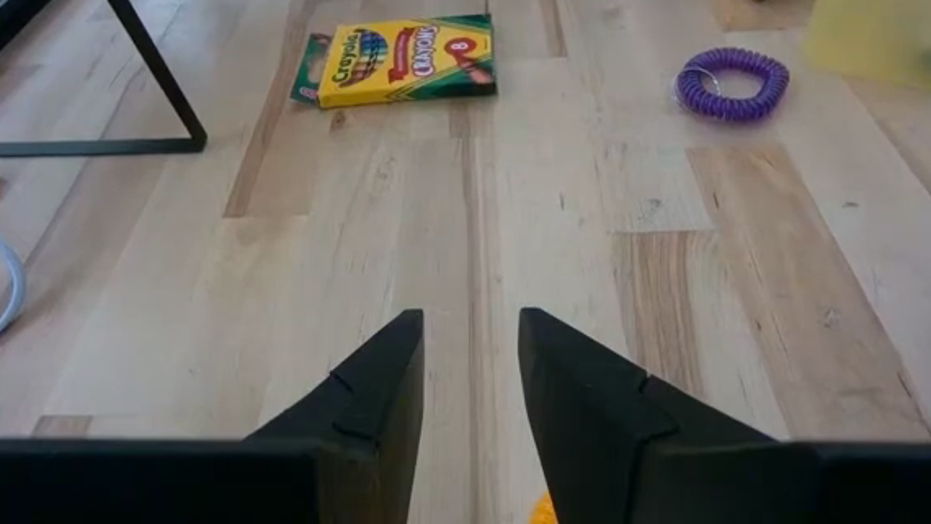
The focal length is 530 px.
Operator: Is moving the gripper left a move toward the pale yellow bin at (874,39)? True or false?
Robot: False.
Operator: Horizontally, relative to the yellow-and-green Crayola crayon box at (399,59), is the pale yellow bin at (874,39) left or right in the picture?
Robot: Right.
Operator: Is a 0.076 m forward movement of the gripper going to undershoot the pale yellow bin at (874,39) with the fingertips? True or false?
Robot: True.
